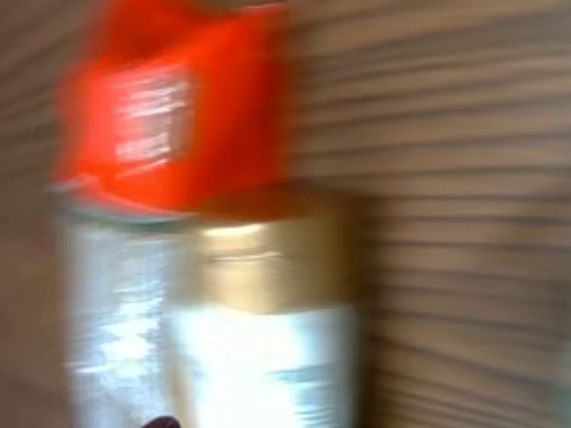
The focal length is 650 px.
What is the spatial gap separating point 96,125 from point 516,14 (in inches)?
4.99

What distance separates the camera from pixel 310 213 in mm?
176

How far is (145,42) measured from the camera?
0.21m

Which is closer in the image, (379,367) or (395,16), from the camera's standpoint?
(395,16)

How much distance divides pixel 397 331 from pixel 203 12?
0.12 metres

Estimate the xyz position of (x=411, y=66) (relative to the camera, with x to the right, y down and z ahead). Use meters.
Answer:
(0.037, -0.043, 0.184)

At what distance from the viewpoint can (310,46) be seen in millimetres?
206

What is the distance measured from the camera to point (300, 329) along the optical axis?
0.561ft

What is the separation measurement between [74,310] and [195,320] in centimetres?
14.2

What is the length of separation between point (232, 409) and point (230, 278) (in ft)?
0.13

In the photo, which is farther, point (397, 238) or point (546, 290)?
point (397, 238)

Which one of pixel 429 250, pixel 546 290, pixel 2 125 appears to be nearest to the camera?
pixel 546 290

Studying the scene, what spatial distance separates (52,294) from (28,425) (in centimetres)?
8.2

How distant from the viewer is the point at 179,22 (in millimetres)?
219

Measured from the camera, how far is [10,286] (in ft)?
1.12

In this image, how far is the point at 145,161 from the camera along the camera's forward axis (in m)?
0.20

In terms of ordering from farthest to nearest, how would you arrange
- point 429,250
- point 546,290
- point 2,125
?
point 2,125
point 429,250
point 546,290

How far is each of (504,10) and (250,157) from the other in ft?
0.28

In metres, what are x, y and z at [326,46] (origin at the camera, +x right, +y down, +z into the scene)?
(0.014, -0.052, 0.202)

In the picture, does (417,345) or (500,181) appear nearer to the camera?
(500,181)

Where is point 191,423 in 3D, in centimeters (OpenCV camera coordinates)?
(-2.9, 6.7, 21.4)

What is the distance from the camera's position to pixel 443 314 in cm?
18.9

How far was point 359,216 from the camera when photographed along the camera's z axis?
0.667ft
